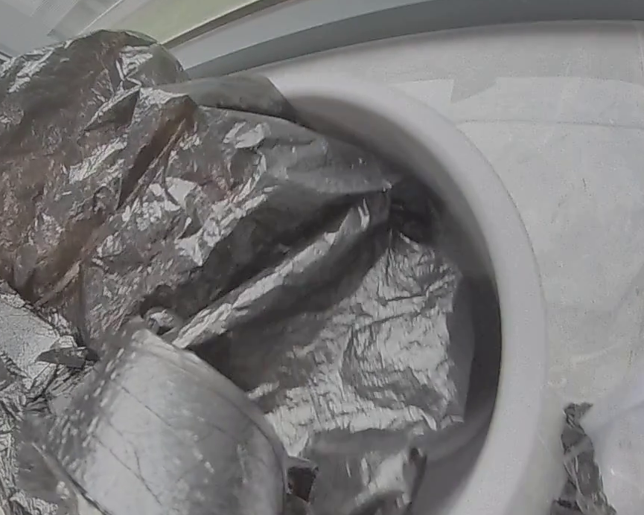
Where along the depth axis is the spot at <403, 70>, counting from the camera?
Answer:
41.3 cm
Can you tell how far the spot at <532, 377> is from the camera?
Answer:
8.7 cm
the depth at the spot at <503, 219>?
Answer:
10.3 cm
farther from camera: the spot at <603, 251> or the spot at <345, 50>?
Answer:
the spot at <345, 50>
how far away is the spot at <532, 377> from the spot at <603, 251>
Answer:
25.8 cm
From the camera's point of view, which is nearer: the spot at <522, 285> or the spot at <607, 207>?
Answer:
the spot at <522, 285>
